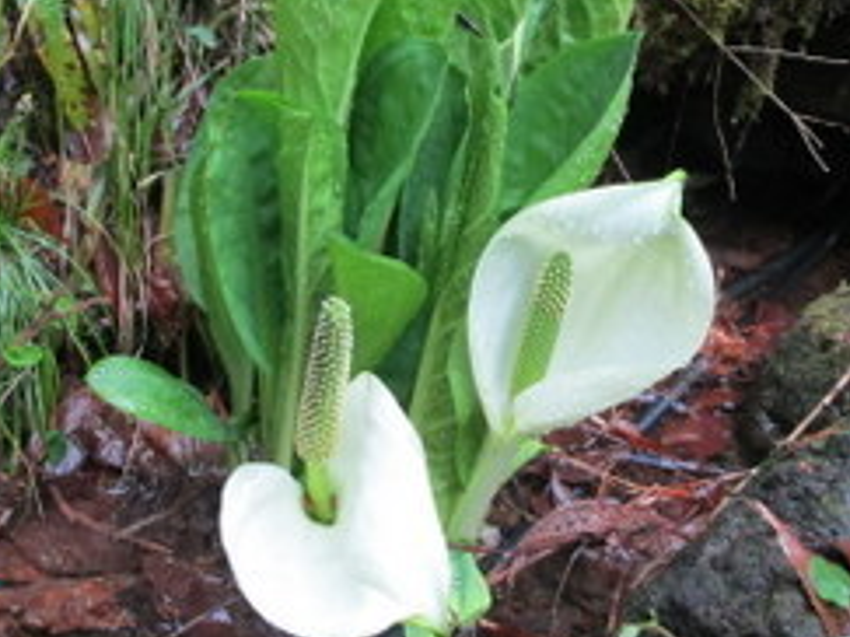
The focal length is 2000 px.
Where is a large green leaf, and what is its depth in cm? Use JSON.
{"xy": [239, 225], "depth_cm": 113.8}
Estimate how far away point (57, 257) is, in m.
1.34
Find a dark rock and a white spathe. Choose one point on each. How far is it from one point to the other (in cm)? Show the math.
Dark rock: pixel (753, 568), depth ≈ 110.1 cm
White spathe: pixel (348, 547), depth ≈ 101.4 cm
Gap across the image ≈ 22.2 cm
Depth gap = 110.1 - 101.4 = 8.7 cm
Total distance = √(gap across the image² + depth gap²) = √(22.2² + 8.7²) = 23.8 cm
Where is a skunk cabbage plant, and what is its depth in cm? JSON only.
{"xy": [428, 239], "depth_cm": 114.9}
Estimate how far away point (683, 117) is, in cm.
192.9
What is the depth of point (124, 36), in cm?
140.4
